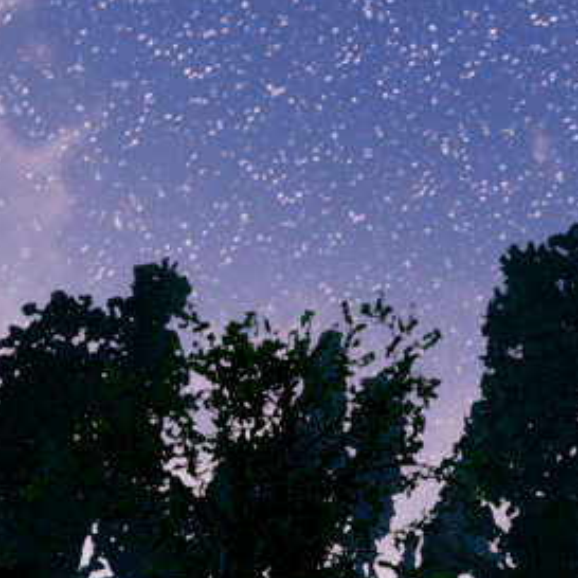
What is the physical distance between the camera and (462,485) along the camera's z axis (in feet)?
76.7

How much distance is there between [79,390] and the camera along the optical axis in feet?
276

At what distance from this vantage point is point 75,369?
8769cm

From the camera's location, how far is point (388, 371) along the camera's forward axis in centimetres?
2289
